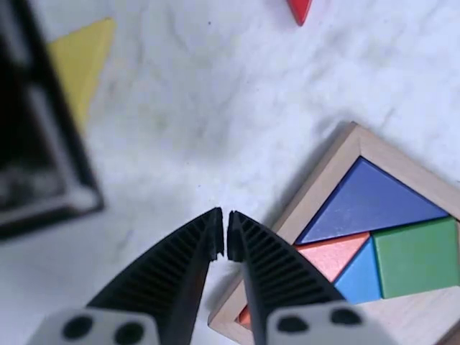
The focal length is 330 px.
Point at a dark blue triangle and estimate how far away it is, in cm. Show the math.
Position in the image: (369, 201)
Endpoints: (359, 158), (372, 230)
Apparent span = √((372 - 359)² + (230 - 158)²) = 73 px
Actual span ≈ 3.3 cm
Depth = focal length · actual span / apparent span = 330 · 3.3 / 73 = 14.9 cm
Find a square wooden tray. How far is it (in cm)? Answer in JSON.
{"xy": [316, 180], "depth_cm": 14.0}
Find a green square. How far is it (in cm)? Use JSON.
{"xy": [417, 254], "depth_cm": 14.4}
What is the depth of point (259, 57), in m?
0.136
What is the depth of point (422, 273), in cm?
14.7
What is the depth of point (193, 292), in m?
0.101
